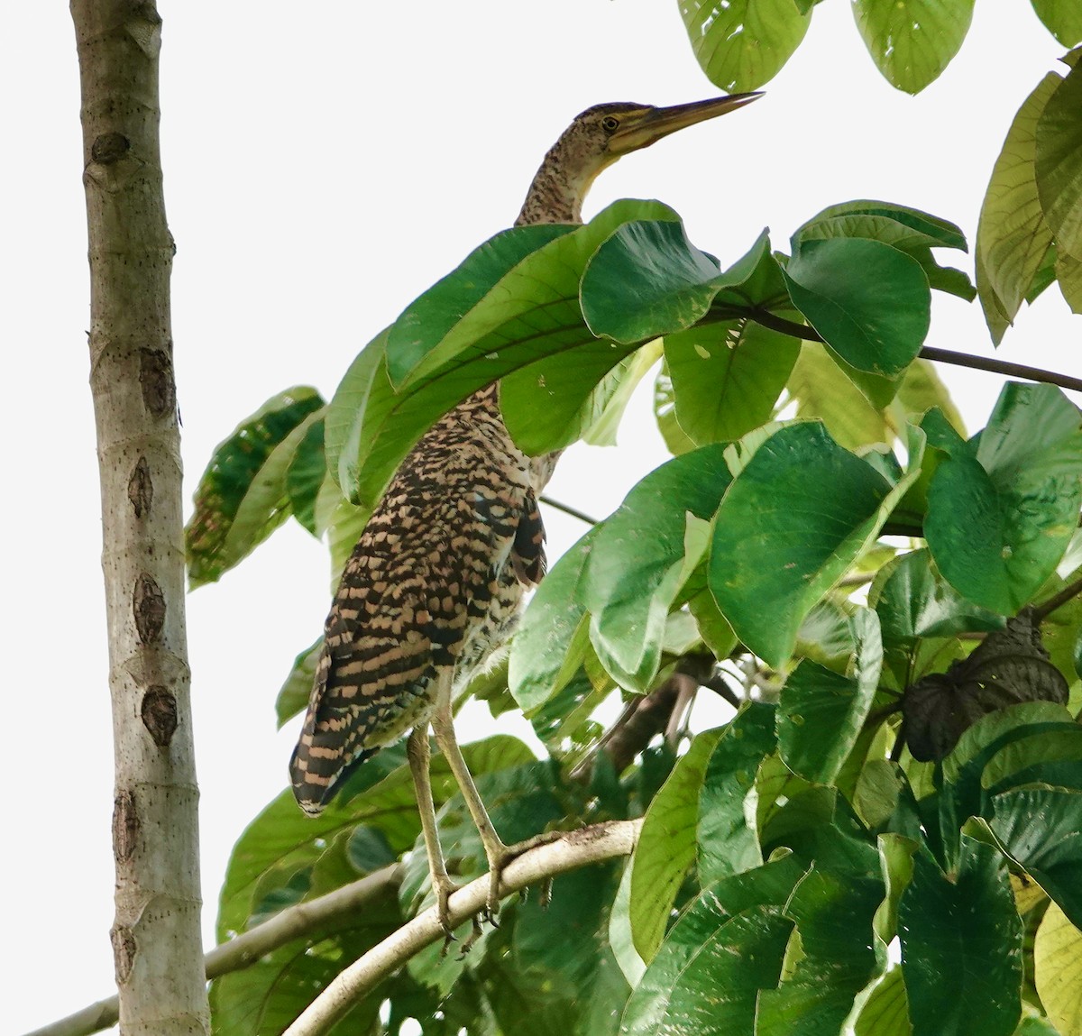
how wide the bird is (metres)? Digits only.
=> 0.15
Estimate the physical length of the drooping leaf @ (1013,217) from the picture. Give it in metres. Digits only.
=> 0.17
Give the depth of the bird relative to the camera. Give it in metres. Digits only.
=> 1.72
